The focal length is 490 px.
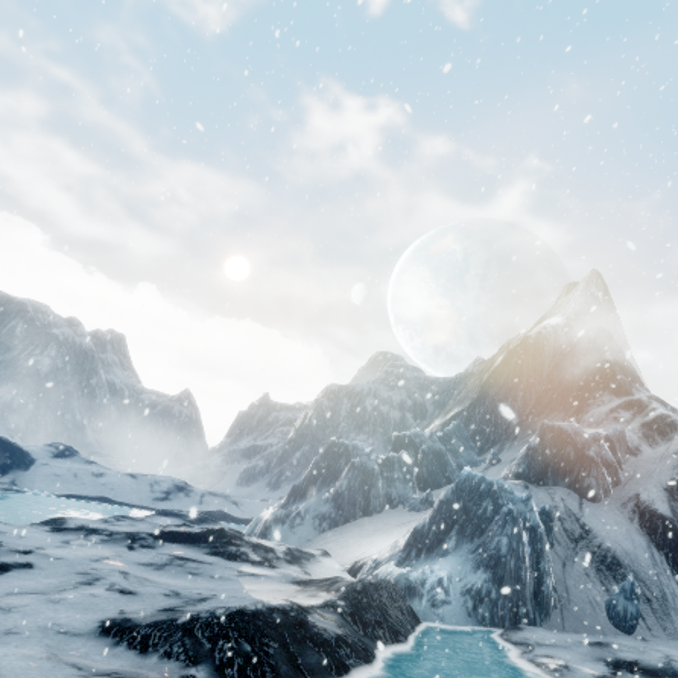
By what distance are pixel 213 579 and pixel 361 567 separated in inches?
344

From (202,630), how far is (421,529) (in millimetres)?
15064

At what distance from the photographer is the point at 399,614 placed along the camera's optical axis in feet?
54.1

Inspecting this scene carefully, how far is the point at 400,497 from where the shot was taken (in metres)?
36.1

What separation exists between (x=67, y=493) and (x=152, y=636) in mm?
43477

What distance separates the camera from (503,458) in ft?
130

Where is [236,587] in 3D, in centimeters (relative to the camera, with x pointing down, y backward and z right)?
(830, -1740, -331)

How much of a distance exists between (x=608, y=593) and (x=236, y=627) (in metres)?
18.0

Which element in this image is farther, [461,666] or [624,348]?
[624,348]

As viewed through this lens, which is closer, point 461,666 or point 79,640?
point 79,640

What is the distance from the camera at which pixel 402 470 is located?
38733mm

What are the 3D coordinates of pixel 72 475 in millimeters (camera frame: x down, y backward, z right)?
(13263, -51462, -25900)

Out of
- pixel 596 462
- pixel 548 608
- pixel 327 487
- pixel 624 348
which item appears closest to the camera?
pixel 548 608

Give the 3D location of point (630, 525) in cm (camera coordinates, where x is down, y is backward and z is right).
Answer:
(964, -2490, 1519)

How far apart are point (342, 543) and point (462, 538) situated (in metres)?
8.82

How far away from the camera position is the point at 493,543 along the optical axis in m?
22.0

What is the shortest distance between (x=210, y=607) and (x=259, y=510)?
45047 mm

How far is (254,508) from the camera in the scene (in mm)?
55626

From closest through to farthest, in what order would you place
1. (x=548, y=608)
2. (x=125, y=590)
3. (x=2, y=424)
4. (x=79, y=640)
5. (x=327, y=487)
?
1. (x=79, y=640)
2. (x=125, y=590)
3. (x=548, y=608)
4. (x=327, y=487)
5. (x=2, y=424)

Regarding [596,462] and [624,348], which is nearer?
[596,462]

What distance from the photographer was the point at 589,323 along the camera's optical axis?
5054 centimetres

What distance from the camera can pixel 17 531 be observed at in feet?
69.5

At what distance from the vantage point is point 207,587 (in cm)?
1708
